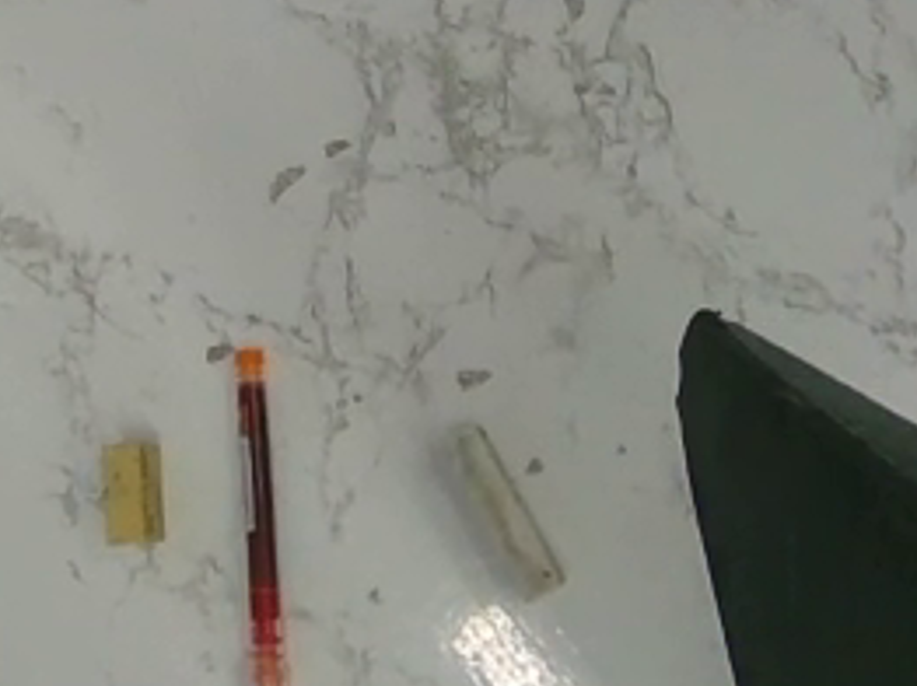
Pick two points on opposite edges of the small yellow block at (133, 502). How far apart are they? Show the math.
Real size ≈ 3.1 cm
Opposite edges: (131, 446), (136, 544)
Size in the image = sqrt((136 - 131)^2 + (544 - 446)^2) = 98 px
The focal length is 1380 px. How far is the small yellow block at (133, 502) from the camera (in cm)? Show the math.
Distance from the camera = focal length * real size / size in the image = 1380 * 3.1 / 98 = 43.7 cm
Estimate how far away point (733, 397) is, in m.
0.13
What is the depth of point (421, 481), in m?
0.44
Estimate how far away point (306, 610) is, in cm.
43.7
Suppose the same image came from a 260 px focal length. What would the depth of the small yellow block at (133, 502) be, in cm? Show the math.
Distance from the camera = focal length * real size / size in the image = 260 * 3.1 / 98 = 8.2 cm
